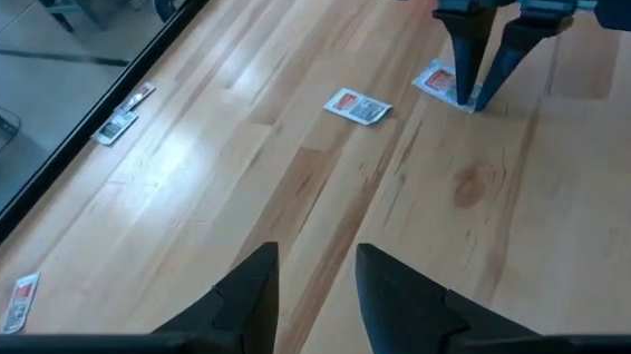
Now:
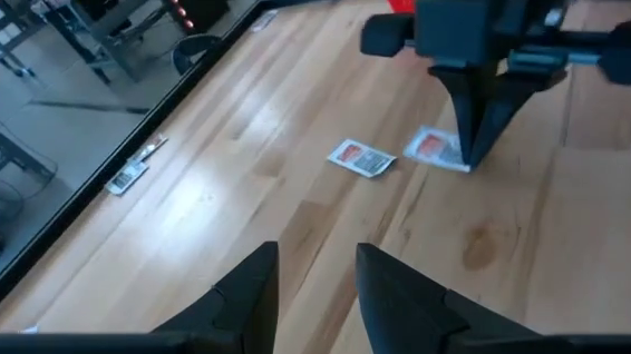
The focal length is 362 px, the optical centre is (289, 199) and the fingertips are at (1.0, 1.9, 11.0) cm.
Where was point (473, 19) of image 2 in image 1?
out of view
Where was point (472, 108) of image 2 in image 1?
[471, 54]
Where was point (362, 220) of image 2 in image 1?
[360, 165]
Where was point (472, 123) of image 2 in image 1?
[470, 70]
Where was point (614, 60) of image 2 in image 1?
[606, 8]
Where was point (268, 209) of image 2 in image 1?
[266, 156]
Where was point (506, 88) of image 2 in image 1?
[516, 33]
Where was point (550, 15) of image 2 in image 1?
out of view
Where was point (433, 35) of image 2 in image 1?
out of view
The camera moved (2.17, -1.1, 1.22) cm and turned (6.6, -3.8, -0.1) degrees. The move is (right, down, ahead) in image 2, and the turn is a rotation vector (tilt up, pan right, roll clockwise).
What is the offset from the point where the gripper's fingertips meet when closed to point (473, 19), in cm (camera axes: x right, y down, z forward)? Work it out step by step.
Match in image 1: out of view, so can't triangulate
Estimated depth ≈ 17.4 cm
Right of the camera ≈ 8.9 cm
Down from the camera ≈ -8.8 cm
From the fingertips = (right, down, depth) - fingertips = (8.9, -8.8, 17.4) - (1.0, 1.9, 11.0) = (7.9, -10.7, 6.4) cm
If I closed now, would that point be between the fingertips? no
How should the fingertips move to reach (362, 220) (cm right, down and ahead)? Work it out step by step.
Match in image 1: (360, 165)
Lens distortion: small
Corrected for the turn = (360, 165) rotated by (-6.6, 3.8, 0.1) degrees = (385, 207)
Disparity in x = 385 - 362 = 23 px
Pixels from centre = 385 - 289 = 96 px
Depth = (focal length × move right - pixels from centre × move ahead) / disparity = (362 × 2.17 - 96 × 1.22) / 23 = (785.54 - 117.12) / 23 = 668.42 / 23 = 29.1 cm
Right of the camera = (x - centre x) × depth / focal length = (362 - 289) × 29.1 / 362 = 5.9 cm
Down from the camera = (y - centre y) × depth / focal length = (220 - 199) × 29.1 / 362 = 1.7 cm
From the fingertips = (right, down, depth) - fingertips = (5.9, 1.7, 29.1) - (1.0, 1.9, 11.0) = (4.9, -0.2, 18.1) cm
If I closed now, would that point be between the fingertips? no
